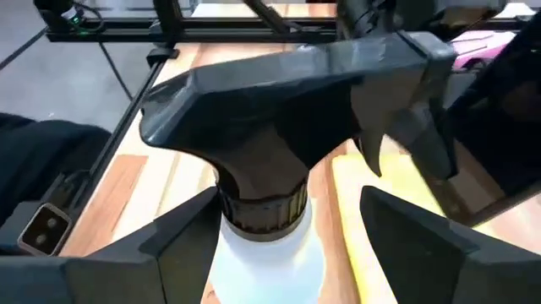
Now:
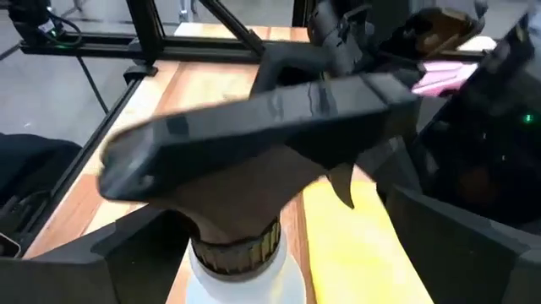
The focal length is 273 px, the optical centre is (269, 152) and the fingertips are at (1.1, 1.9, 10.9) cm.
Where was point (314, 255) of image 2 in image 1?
[346, 223]
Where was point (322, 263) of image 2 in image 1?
[355, 232]
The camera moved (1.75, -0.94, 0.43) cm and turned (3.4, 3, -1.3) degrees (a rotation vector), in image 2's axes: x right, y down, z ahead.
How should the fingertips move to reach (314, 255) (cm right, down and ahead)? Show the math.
Same point in image 1: (346, 223)
Lens distortion: small
With the camera's turn undone = (346, 223) rotated by (-3.4, -3, 1.3) degrees = (330, 241)
Disparity in x = 330 - 314 = 16 px
Pixels from centre = 330 - 269 = 61 px
Depth = (focal length * move right - pixels from centre * move ahead) / disparity = (273 * 1.75 - 61 * 0.43) / 16 = (477.75 - 26.23) / 16 = 451.52 / 16 = 28.2 cm
Right of the camera = (x - centre x) * depth / focal length = (314 - 269) * 28.2 / 273 = 4.6 cm
Down from the camera = (y - centre y) * depth / focal length = (255 - 152) * 28.2 / 273 = 10.6 cm
From the fingertips = (right, down, depth) - fingertips = (4.6, 10.6, 28.2) - (1.1, 1.9, 10.9) = (3.5, 8.7, 17.3) cm
If I closed now, would that point be between the fingertips? no
